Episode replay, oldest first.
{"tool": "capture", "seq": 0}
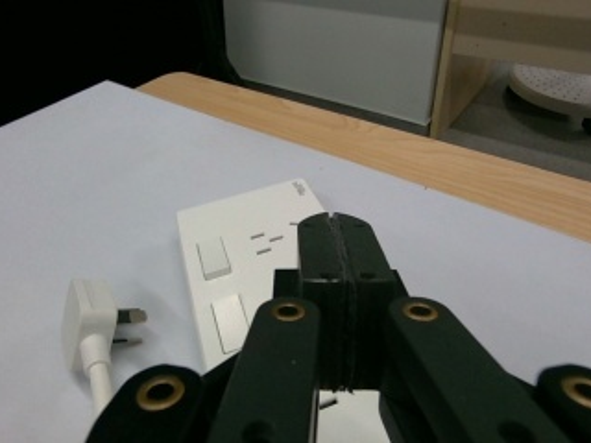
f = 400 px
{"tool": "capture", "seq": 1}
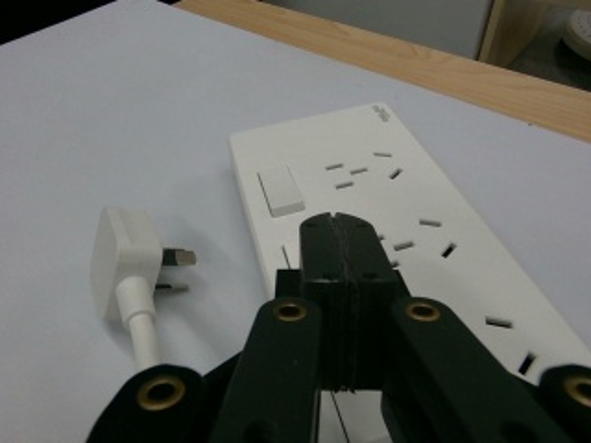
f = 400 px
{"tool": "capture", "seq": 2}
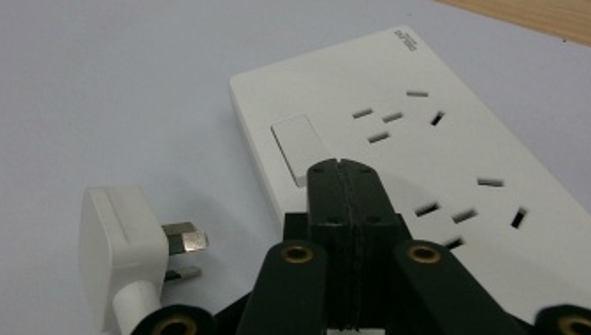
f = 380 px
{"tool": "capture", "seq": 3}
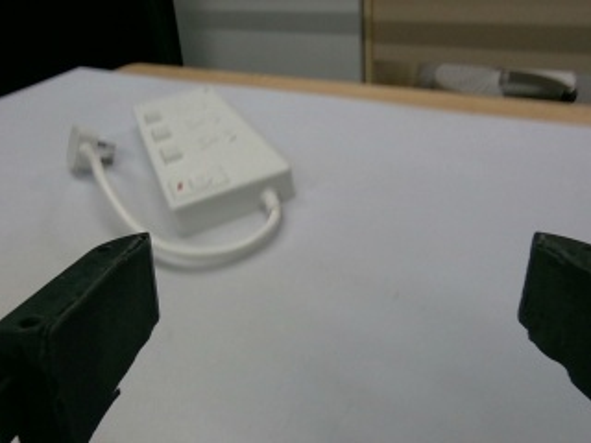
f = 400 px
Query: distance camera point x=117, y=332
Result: Its depth is about 7.6 centimetres.
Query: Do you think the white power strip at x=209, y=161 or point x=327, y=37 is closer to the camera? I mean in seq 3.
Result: Looks like the white power strip at x=209, y=161.
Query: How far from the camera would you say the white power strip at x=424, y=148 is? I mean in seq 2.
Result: Depth: 12.9 centimetres.
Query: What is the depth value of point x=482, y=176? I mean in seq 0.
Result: 32.1 centimetres from the camera.
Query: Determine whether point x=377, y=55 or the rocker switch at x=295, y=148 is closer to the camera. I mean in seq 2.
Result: That would be the rocker switch at x=295, y=148.
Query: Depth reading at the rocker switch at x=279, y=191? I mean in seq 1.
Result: That's 16.8 centimetres.
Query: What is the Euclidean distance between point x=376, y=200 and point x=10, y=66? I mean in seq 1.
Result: About 33.4 centimetres apart.
